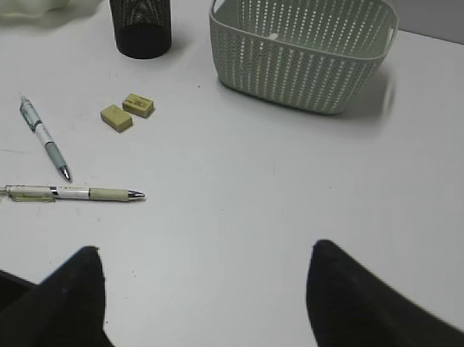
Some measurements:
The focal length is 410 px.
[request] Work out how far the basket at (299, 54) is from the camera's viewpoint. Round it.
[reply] 0.45 meters.
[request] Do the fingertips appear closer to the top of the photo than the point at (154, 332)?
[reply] Yes.
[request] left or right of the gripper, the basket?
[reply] Right.
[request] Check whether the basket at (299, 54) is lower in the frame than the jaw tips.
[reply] No.
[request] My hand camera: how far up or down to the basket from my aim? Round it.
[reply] 0.02 meters up.
